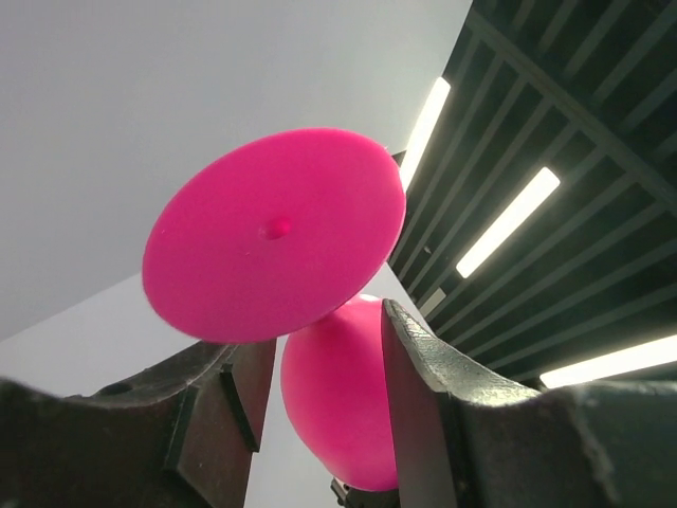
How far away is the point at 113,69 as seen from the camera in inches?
21.93

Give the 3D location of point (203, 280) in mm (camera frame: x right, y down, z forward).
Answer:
(-32, 5, 95)

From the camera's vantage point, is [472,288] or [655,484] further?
[472,288]

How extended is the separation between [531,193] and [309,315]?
2.296m

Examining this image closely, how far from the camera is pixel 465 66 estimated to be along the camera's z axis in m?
2.316

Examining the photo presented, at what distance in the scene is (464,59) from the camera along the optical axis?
2296 mm

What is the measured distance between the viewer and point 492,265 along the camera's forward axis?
2.801m

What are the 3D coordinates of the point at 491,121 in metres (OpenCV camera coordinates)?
(0.835, -0.770, 2.319)

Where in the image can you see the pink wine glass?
[275,233]

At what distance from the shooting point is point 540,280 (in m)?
2.462

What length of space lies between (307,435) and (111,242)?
808 mm

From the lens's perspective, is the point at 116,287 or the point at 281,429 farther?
the point at 116,287

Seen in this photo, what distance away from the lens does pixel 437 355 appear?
9.0 cm

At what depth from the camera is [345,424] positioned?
0.163 metres

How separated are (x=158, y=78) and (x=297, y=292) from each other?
643 millimetres

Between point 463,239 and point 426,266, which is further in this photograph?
point 426,266

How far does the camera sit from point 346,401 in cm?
15.9

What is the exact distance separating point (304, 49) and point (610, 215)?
5.826 ft
